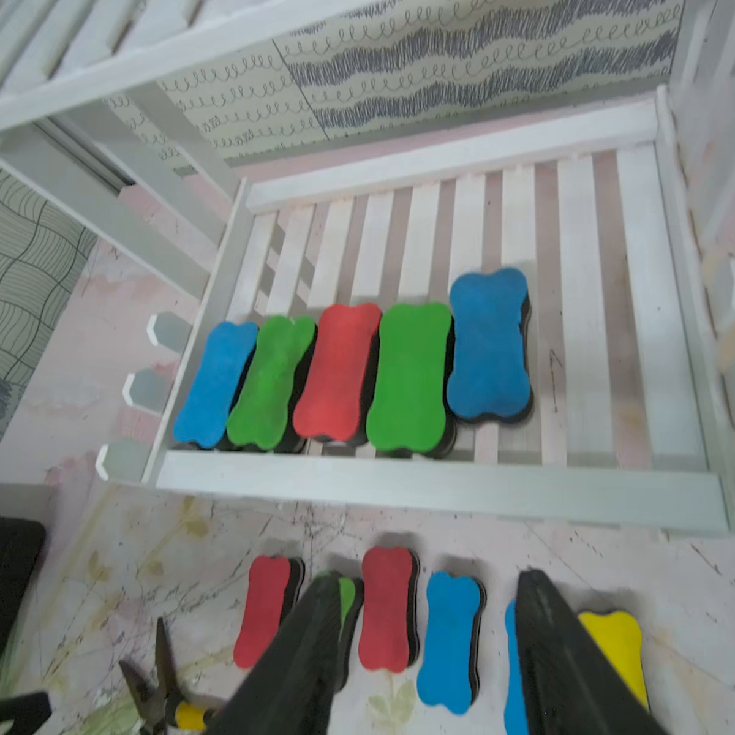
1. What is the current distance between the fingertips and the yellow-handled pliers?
0.359 meters.
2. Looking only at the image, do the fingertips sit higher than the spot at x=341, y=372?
No.
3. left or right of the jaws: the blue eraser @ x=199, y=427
Left.
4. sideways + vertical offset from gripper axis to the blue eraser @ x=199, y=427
0.126 meters left / 0.045 meters down.
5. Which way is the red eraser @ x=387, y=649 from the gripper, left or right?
Left.
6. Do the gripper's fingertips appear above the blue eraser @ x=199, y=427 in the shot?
No.
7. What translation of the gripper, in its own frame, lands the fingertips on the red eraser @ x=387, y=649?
0.026 meters left / 0.199 meters down / 0.104 meters forward.
